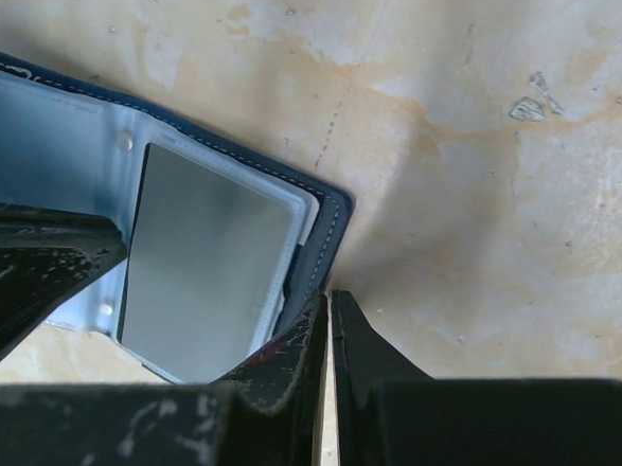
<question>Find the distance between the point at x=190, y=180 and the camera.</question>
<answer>About 0.150 meters.</answer>
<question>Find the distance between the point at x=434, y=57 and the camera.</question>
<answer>About 0.116 meters.</answer>
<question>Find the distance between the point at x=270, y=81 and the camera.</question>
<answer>About 0.135 meters.</answer>
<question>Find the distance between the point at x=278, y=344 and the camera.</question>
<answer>About 0.098 meters.</answer>
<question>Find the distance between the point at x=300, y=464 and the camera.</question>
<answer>About 0.078 meters.</answer>
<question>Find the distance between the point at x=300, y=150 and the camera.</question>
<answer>About 0.139 meters.</answer>
